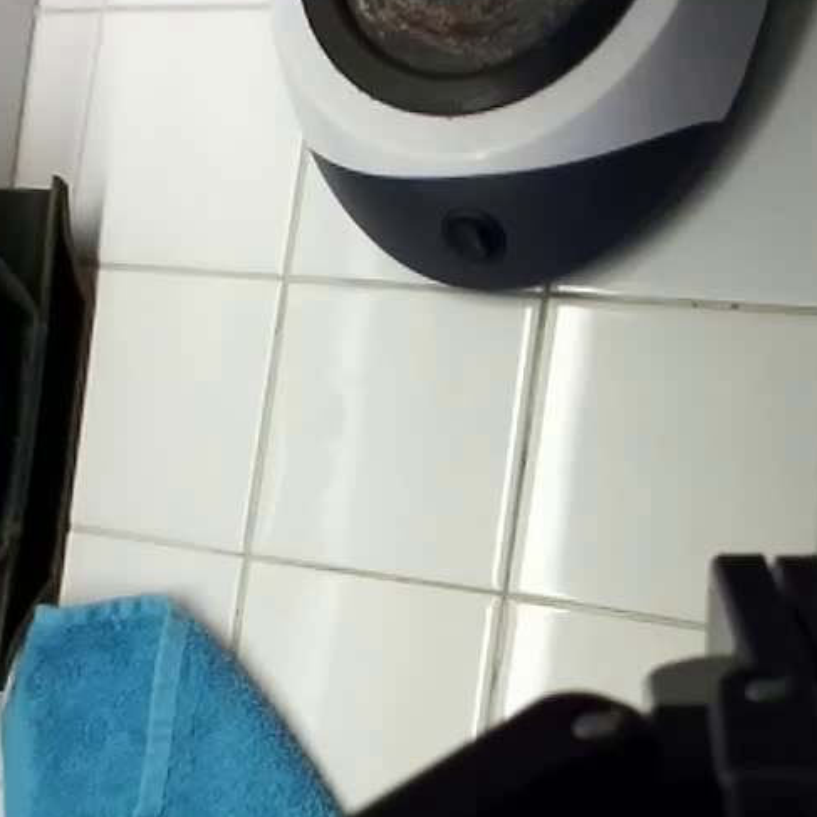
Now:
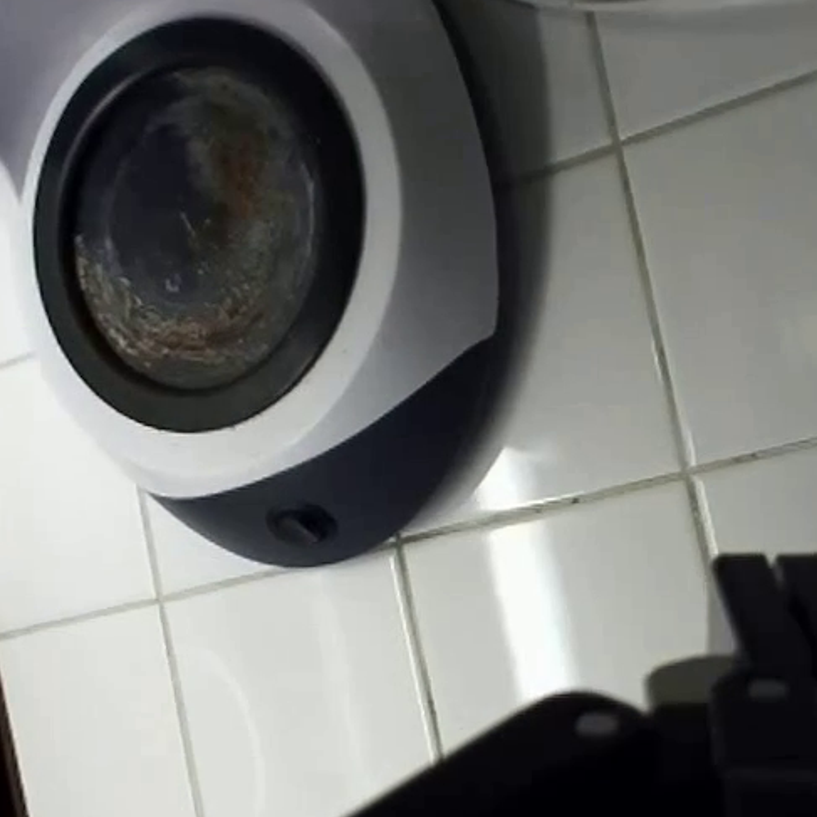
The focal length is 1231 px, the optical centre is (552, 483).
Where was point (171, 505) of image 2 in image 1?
[338, 178]
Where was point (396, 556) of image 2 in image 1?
[538, 308]
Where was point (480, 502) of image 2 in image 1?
[645, 278]
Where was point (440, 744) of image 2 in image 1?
[518, 490]
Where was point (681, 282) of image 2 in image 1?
out of view
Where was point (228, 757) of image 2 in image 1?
[302, 444]
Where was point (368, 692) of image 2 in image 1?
[464, 423]
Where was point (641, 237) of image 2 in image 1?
out of view
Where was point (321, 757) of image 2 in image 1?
[395, 469]
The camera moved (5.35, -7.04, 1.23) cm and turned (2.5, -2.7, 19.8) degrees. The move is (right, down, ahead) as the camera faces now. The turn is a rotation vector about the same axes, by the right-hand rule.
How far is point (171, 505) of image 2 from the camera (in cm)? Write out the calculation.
Match in image 1: (338, 178)
Lens distortion: small
With the camera's turn undone = (338, 178) rotated by (-2.5, 2.7, -19.8) degrees = (318, 315)
Disparity in y = 315 - 505 = -190 px
Pixels from centre = 315 - 483 = -168 px
Depth = (focal length × move down - pixels from centre × move ahead) / disparity = (1231 × (-7.04) - (-168) × 1.23) / (-190) = (-8666.24 - (-206.64)) / (-190) = -8459.6 / (-190) = 44.5 cm
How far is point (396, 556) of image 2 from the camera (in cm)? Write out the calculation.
Match in image 1: (538, 308)
Lens distortion: small
With the camera's turn undone = (538, 308) rotated by (-2.5, 2.7, -19.8) degrees = (546, 367)
Disparity in y = 367 - 556 = -189 px
Pixels from centre = 367 - 483 = -116 px
Depth = (focal length × move down - pixels from centre × move ahead) / disparity = (1231 × (-7.04) - (-116) × 1.23) / (-189) = (-8666.24 - (-142.68)) / (-189) = -8523.56 / (-189) = 45.1 cm
